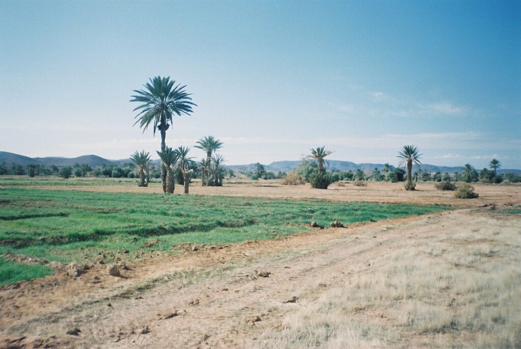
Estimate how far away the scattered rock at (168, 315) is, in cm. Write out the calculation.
Endpoints: (159, 317), (178, 313)
Real size ≈ 32.5 cm
Size in pixels = √((178 - 159)² + (317 - 313)²) = 19 px
Focal length ≈ 320 px
Distance = focal length · real size / size in pixels = 320 · 32.5 / 19 = 547.4 cm
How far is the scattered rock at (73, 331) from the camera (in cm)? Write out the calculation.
Endpoints: (66, 331), (80, 332)
Real size ≈ 20.6 cm
Size in pixels = √((80 - 66)² + (332 - 331)²) = 14 px
Distance = focal length · real size / size in pixels = 320 · 20.6 / 14 = 470.9 cm
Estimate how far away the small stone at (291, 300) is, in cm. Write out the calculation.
Endpoints: (283, 301), (298, 299)
Real size ≈ 29.3 cm
Size in pixels = √((298 - 283)² + (301 - 299)²) = 15 px
Distance = focal length · real size / size in pixels = 320 · 29.3 / 15 = 625.1 cm
